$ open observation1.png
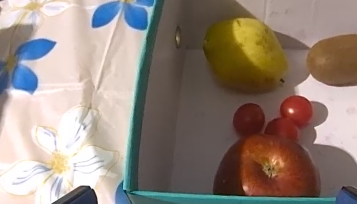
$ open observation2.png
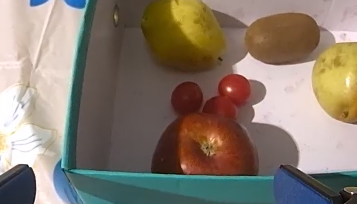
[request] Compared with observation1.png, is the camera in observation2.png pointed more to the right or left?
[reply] Right
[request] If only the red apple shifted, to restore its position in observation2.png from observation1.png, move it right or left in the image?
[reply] Left
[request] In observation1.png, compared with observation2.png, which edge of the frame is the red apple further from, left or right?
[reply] Left
